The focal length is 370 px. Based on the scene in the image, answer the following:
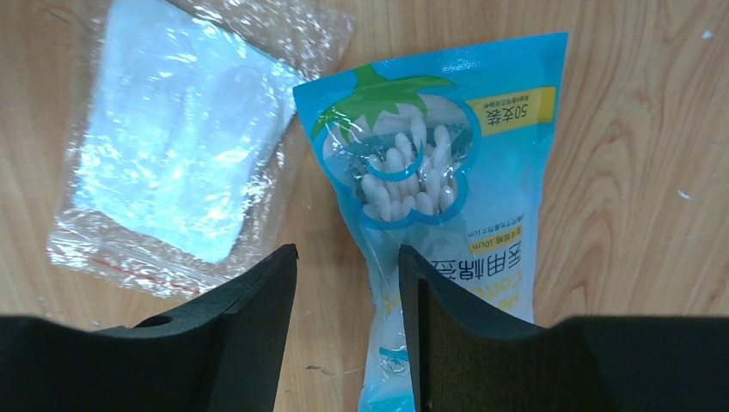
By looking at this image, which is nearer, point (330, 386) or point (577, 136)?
point (577, 136)

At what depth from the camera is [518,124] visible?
13.1 centimetres

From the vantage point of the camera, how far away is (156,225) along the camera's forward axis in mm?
154

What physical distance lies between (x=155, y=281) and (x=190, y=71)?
98 mm

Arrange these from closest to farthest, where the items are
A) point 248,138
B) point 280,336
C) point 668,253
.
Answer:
1. point 280,336
2. point 248,138
3. point 668,253

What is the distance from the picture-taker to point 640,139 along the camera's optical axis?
148mm

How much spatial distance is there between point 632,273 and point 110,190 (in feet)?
0.767

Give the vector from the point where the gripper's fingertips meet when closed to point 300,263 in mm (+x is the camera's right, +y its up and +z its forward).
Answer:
(-22, -8, 19)

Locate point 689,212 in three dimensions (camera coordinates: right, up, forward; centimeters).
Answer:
(14.4, -0.4, 16.1)

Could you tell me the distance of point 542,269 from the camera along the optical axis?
17.2 centimetres

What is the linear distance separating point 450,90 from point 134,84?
11.2 centimetres

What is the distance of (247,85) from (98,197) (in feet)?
0.258

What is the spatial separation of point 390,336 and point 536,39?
0.129 metres

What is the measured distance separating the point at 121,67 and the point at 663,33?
0.195m

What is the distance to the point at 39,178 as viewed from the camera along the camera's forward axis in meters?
0.150

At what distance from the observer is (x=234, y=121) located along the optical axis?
13.8cm

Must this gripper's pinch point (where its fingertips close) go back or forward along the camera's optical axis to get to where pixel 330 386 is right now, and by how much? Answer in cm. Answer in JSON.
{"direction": "forward", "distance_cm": 4.9}

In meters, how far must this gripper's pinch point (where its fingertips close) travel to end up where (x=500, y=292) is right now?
0.066

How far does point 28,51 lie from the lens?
0.132m

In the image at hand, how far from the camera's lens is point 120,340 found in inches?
1.67

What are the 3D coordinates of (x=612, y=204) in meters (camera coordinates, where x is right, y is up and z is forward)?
(0.109, 0.000, 0.159)

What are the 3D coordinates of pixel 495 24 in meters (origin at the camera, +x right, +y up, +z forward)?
(0.048, 0.064, 0.131)

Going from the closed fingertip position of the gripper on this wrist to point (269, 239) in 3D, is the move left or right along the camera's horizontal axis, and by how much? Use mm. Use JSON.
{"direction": "left", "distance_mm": 34}

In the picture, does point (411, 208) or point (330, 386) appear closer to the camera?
point (411, 208)

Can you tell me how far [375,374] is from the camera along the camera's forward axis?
0.172 metres

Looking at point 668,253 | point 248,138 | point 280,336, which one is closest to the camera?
point 280,336
